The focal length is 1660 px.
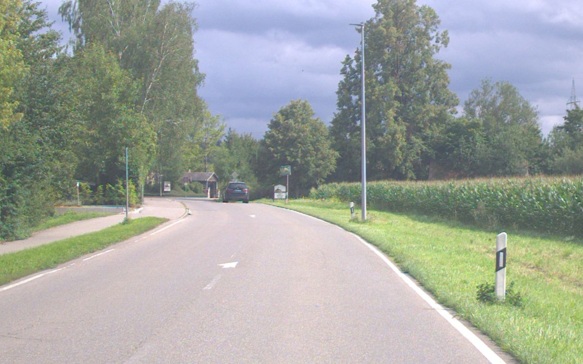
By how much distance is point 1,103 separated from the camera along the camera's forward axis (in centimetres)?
4405

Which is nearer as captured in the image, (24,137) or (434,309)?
(434,309)

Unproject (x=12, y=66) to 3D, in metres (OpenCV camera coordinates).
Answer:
(-8.04, -3.32, 48.32)

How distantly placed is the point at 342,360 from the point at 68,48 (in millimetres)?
46583

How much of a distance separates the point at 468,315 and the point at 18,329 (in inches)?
208

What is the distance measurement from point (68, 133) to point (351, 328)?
43.9 metres

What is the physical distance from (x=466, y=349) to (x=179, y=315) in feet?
15.7

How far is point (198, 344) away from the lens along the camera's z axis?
15781 mm

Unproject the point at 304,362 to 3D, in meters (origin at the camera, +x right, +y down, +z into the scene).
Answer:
(0.11, 1.54, 14.19)

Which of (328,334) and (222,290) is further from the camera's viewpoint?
(222,290)

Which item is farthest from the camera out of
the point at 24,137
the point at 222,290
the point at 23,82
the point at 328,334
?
the point at 24,137

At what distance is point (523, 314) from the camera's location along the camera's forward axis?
716 inches

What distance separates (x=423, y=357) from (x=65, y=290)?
10.6 m

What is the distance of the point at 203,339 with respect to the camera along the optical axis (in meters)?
16.4

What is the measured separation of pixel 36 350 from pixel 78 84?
44.2 metres

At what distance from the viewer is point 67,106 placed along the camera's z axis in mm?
59376

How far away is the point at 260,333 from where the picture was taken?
16.9 metres

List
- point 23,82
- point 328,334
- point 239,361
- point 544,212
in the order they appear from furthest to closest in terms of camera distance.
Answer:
point 544,212 > point 23,82 > point 328,334 > point 239,361

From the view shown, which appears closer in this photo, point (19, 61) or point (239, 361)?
point (239, 361)

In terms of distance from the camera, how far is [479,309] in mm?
19595

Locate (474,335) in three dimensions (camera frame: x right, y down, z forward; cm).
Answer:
(184, 154, 1659)

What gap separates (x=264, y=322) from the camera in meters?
18.5

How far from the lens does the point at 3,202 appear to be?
52916 mm
